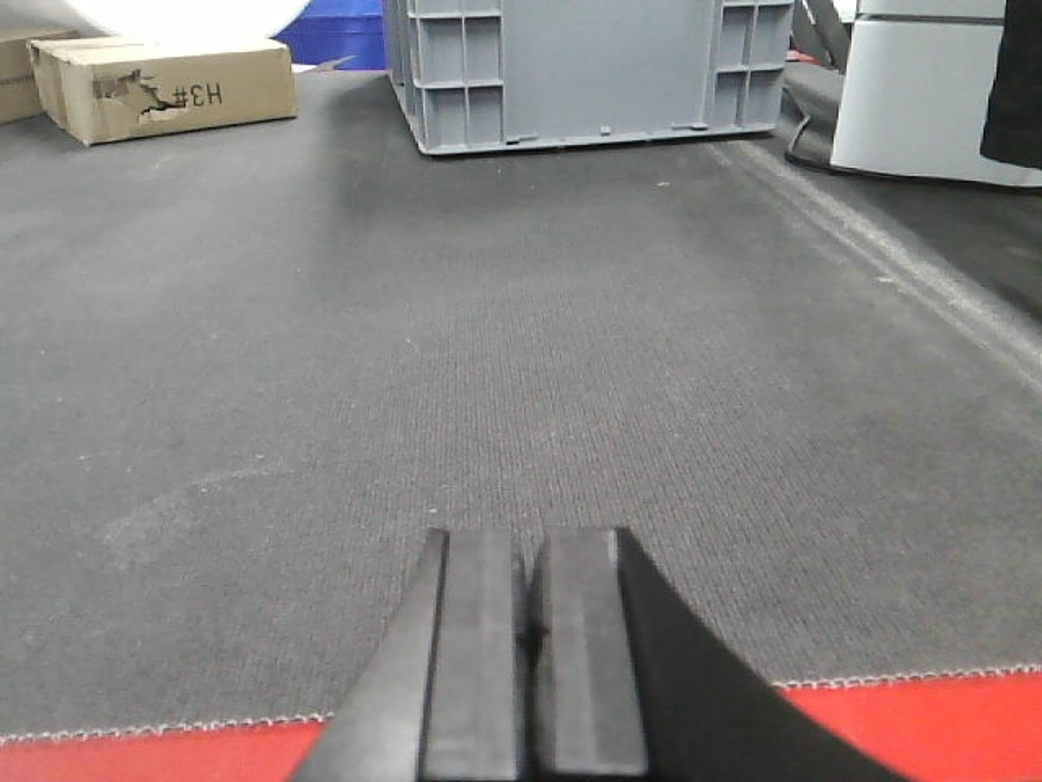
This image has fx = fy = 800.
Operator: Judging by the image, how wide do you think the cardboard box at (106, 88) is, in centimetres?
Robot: 9.8
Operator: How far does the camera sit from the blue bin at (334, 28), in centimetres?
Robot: 145.6
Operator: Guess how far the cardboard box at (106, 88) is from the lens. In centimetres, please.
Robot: 87.5
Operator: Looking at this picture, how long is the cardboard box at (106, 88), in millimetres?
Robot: 304
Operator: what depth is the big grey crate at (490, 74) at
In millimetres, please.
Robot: 781
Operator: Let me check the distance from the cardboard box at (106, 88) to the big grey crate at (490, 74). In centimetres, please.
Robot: 42.8
